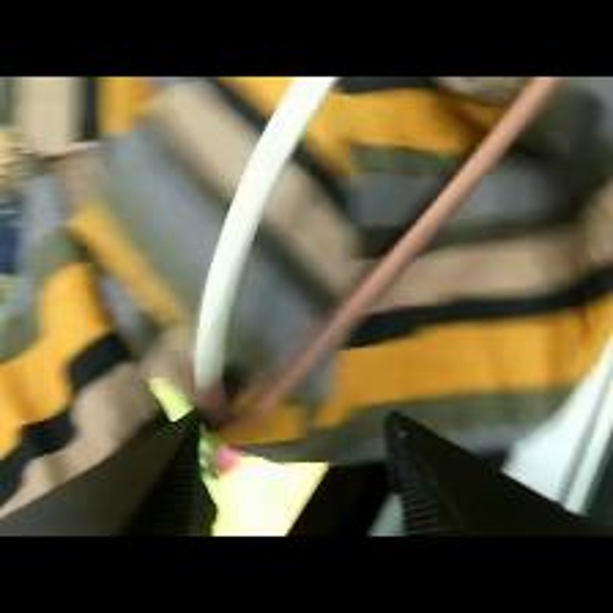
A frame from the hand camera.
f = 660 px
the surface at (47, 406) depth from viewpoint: 25.2 centimeters.
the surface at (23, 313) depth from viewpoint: 27.2 centimeters.
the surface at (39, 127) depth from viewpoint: 30.7 centimeters.
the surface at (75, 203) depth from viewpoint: 29.3 centimeters.
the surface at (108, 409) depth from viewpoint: 24.1 centimeters.
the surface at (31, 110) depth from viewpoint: 30.9 centimeters.
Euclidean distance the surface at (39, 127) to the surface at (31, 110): 1.0 centimeters.
